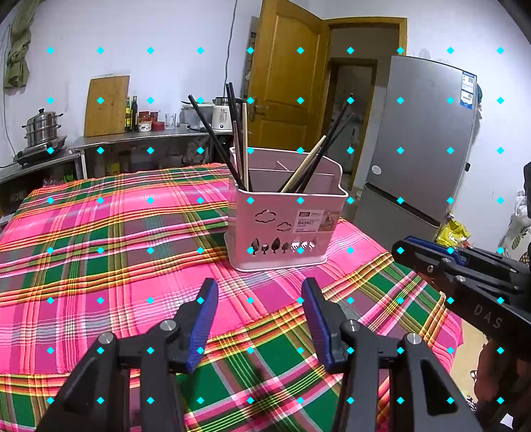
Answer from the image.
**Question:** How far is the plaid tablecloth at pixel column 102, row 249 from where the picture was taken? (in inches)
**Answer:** 10.0 inches.

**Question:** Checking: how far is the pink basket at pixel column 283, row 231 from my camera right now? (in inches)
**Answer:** 10.6 inches.

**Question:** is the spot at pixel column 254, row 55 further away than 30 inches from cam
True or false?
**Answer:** True.

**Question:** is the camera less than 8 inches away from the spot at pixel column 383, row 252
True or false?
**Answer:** False.

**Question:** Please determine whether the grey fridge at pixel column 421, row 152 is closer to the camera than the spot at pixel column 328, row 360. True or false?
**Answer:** False.

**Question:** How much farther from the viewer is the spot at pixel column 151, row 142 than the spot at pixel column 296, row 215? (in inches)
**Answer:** 43.7 inches.

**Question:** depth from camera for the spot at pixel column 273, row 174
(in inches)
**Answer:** 10.8 inches.

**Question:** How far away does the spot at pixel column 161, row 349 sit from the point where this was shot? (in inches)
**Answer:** 2.3 inches.

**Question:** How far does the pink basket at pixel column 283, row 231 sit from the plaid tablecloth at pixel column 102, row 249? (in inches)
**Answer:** 10.4 inches.

